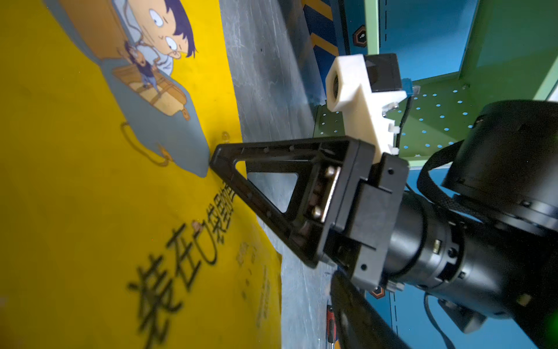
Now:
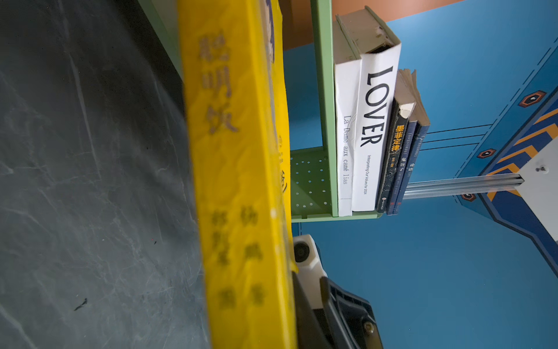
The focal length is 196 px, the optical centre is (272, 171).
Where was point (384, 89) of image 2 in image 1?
out of view
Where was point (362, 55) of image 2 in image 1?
out of view
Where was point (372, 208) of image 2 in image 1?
out of view
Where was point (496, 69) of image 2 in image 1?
out of view
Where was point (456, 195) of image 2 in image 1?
out of view
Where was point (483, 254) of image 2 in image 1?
out of view
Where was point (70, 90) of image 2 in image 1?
out of view
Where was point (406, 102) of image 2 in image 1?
out of view
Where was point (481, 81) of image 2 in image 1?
out of view
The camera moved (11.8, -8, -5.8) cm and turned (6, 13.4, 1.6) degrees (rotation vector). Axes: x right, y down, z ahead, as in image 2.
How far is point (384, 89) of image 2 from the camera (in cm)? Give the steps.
In image 1: out of view, so can't triangulate
Estimated depth ≈ 20.7 cm
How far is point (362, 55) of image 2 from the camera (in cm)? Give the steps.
In image 1: out of view, so can't triangulate
Estimated depth ≈ 19.0 cm
